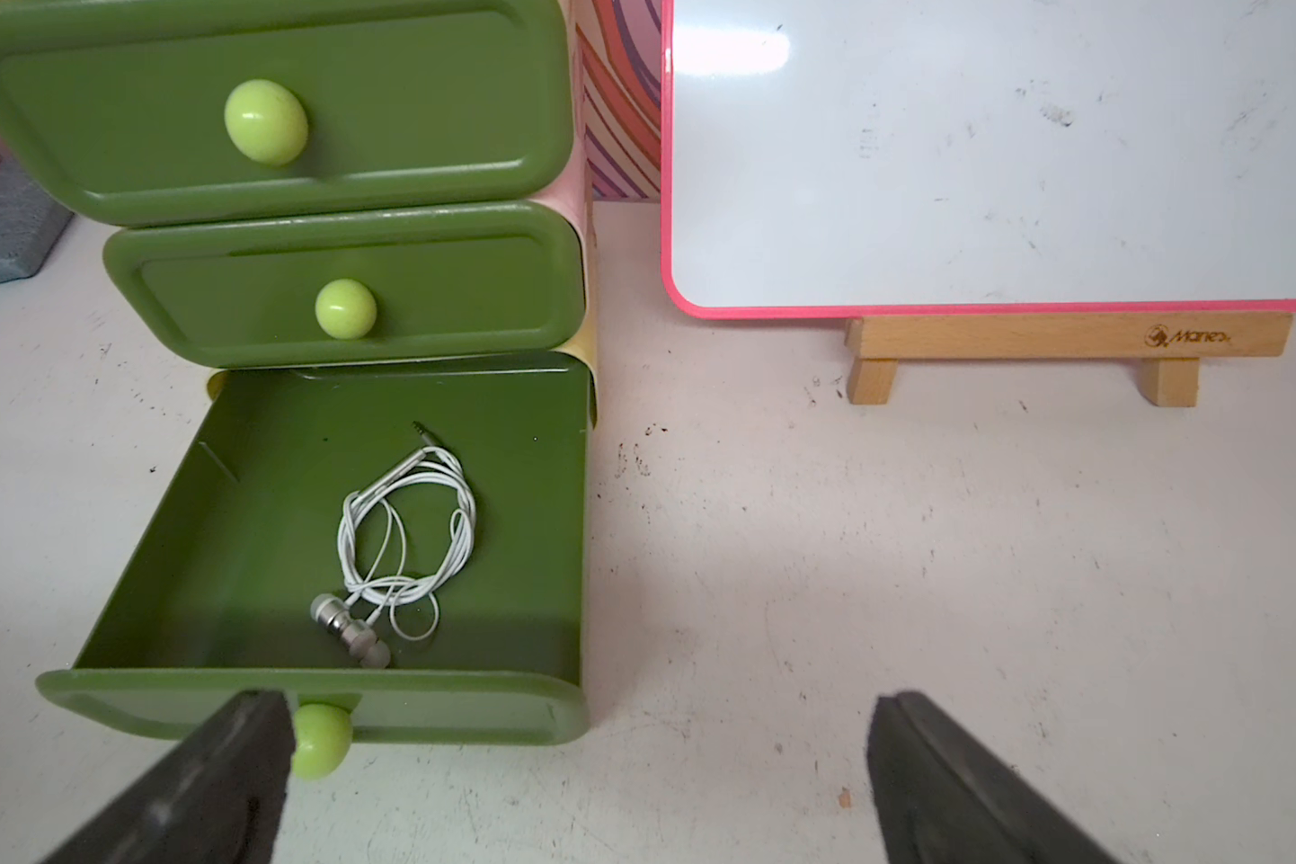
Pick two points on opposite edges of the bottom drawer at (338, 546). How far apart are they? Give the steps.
Real span ≈ 20.4 cm
Edges: (138, 544), (583, 550)
Span in the image = √((583 - 138)² + (550 - 544)²) = 445 px
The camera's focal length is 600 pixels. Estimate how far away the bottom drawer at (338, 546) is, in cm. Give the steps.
Distance from the camera = focal length × real span / span in the image = 600 × 20.4 / 445 = 27.5 cm
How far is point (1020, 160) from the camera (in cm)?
29.4
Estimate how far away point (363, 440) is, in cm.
35.6
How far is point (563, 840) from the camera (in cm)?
22.6
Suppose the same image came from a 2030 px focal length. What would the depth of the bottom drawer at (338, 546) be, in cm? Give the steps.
Distance from the camera = focal length × real span / span in the image = 2030 × 20.4 / 445 = 93.1 cm
